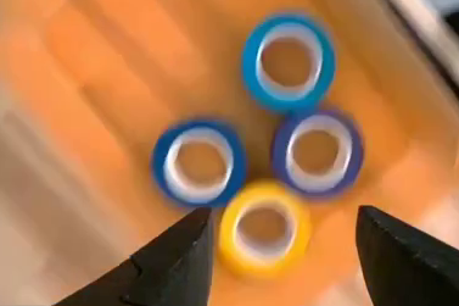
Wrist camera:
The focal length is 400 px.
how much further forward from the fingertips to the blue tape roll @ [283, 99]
Looks like 15.6 cm.
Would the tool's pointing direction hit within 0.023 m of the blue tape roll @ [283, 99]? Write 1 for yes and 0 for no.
1
